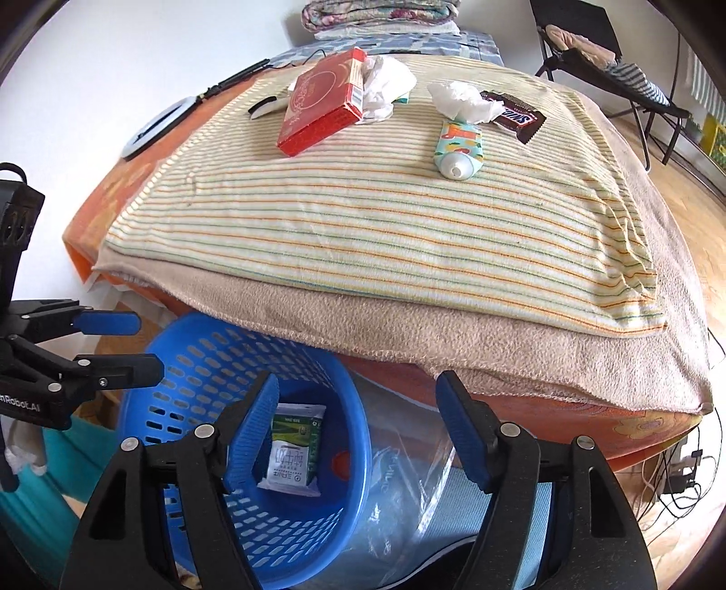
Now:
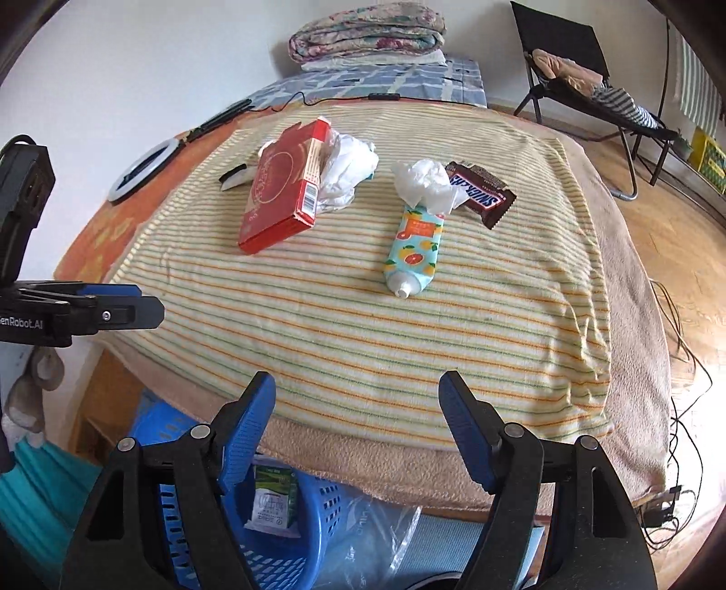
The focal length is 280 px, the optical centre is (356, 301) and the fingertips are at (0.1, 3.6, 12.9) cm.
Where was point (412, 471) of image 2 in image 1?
[490, 346]
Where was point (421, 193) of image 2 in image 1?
[459, 106]
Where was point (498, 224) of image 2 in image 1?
[531, 142]
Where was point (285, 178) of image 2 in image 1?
[327, 87]
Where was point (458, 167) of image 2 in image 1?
[490, 94]
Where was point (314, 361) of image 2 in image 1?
[367, 234]
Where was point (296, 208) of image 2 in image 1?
[345, 101]
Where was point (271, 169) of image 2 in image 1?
[311, 86]
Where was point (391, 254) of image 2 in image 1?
[438, 148]
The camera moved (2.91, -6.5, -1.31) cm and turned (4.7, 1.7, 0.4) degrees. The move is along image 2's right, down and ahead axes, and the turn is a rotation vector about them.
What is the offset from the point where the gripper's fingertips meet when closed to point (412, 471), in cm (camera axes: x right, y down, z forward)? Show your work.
Same point in image 1: (490, 346)
Lens distortion: too large to triangulate
Estimated depth ~ 13.5 cm
Right of the camera ~ 3.2 cm
Down from the camera ~ 9.6 cm
From the fingertips = (right, down, depth) - fingertips = (3.2, 9.6, 13.5) - (0.1, 3.6, 12.9) = (3.1, 6.0, 0.6) cm
Would the fingertips close on that exact spot? no
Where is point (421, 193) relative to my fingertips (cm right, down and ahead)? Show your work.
Same point in image 1: (459, 106)
Lens distortion: too large to triangulate
Estimated depth ~ 21.7 cm
Right of the camera ~ 5.4 cm
Down from the camera ~ -9.0 cm
From the fingertips = (right, down, depth) - fingertips = (5.4, -9.0, 21.7) - (0.1, 3.6, 12.9) = (5.3, -12.6, 8.8) cm
Would the fingertips close on that exact spot? no
